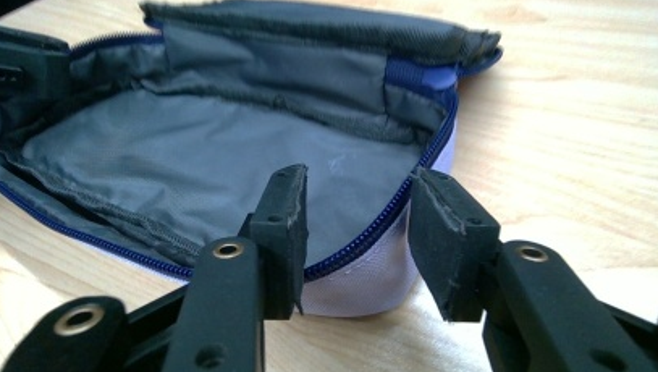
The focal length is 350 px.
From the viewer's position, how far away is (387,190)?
0.148m

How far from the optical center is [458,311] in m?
0.075

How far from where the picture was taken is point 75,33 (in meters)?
0.311

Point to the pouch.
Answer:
(191, 160)

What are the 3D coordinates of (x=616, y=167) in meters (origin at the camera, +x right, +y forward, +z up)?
(0.124, 0.150, 0.008)

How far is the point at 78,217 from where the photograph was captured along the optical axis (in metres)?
0.159

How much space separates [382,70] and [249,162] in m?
0.075

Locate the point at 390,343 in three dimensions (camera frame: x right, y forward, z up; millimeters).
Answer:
(21, 119, -53)

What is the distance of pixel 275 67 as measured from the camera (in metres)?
0.186

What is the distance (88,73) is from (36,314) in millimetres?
139

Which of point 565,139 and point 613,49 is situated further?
point 613,49

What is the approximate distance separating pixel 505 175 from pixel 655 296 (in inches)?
2.54

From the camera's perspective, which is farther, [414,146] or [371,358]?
[414,146]

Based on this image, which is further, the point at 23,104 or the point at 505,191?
the point at 23,104

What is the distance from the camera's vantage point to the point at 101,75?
21.4 cm

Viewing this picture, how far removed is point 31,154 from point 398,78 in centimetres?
19.7

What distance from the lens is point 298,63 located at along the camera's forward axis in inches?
6.97

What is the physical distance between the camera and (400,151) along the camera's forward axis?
0.531ft
